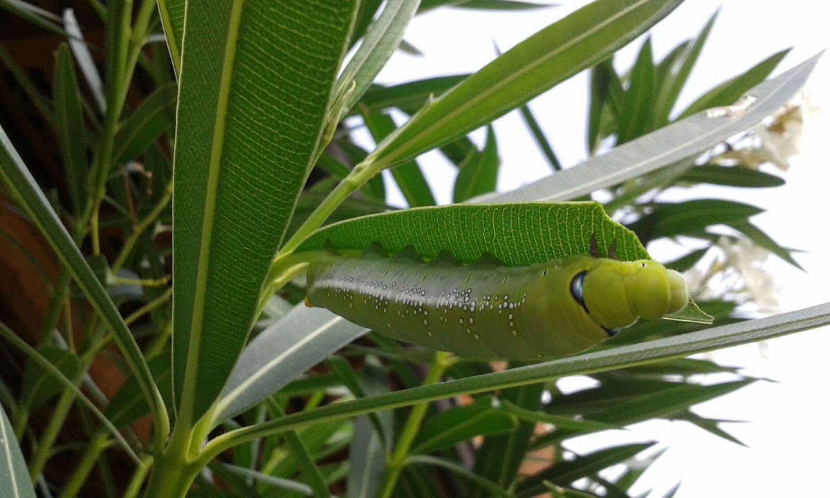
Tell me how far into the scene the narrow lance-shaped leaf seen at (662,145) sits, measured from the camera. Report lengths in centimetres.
18.4 centimetres

